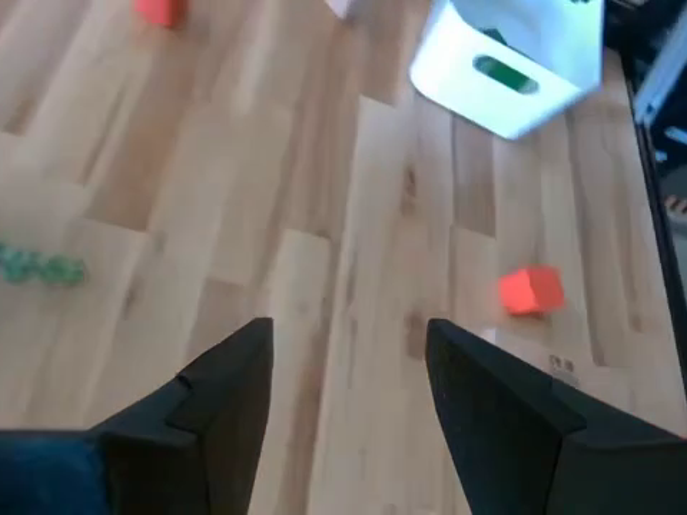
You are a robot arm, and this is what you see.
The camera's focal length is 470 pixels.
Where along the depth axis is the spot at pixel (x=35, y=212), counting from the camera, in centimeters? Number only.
27.0

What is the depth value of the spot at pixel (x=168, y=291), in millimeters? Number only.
281

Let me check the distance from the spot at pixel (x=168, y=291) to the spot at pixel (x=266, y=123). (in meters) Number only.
0.152

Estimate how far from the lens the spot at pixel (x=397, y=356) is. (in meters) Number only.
0.319

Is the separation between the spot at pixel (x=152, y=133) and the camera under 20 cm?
No

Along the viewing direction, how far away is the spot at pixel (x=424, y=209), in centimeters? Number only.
37.6

